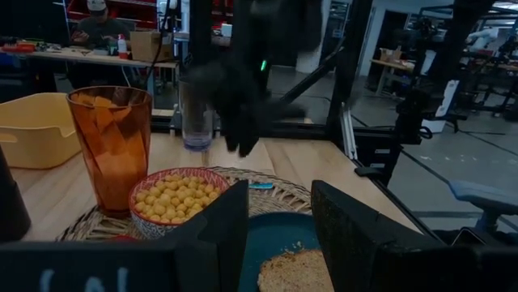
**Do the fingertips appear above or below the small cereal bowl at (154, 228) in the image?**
above

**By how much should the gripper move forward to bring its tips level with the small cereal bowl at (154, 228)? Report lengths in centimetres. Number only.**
12

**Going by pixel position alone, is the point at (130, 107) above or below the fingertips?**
above

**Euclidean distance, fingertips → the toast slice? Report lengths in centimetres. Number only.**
20

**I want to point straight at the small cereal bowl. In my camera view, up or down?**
down

